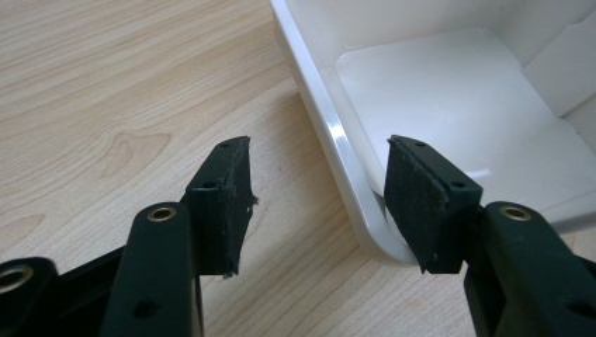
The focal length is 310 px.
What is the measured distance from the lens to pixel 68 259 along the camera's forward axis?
0.134 metres

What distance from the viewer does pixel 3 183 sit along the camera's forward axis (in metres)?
0.147

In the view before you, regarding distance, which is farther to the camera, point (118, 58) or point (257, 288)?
point (118, 58)

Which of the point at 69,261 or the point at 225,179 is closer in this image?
the point at 225,179

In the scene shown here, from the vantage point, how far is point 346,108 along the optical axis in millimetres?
175

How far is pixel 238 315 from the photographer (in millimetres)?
129

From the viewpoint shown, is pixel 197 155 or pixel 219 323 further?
pixel 197 155

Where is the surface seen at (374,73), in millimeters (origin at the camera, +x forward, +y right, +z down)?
(188, 47, -59)

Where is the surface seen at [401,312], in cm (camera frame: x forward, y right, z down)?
(13.4, 4.5, 6.3)

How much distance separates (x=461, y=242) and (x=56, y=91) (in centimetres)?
21.2

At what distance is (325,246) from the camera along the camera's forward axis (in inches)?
5.68

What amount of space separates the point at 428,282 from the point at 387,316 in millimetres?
25

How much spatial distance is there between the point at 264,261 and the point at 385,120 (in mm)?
103

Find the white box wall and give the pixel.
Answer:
(338, 141)

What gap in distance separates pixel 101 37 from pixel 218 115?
0.098 meters

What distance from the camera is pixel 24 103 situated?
0.167 m

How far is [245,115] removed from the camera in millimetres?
174

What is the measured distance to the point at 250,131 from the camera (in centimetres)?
17.0
